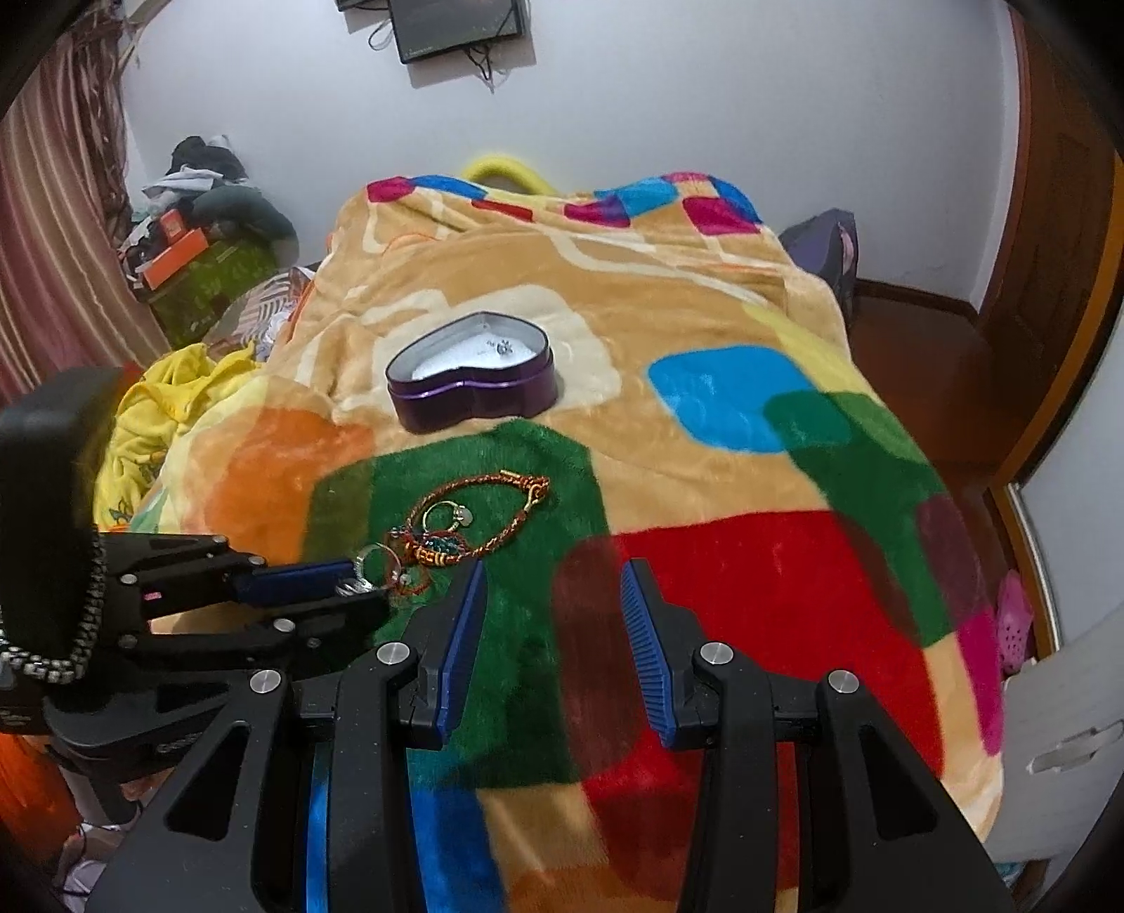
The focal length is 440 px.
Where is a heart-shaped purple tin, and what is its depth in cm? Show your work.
Pixel: (427, 381)
Endpoints: (388, 382), (552, 357)
Span in pixels = √((552 − 388)² + (382 − 357)²) = 166 px
Actual span ≈ 9.5 cm
Distance from the camera = focal length × actual span / span in pixels = 440 × 9.5 / 166 = 25.2 cm
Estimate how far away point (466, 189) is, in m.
0.683
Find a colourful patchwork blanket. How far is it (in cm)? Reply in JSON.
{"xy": [716, 439], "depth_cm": 21.3}
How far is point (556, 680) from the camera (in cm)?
14.3
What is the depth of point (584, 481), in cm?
20.1
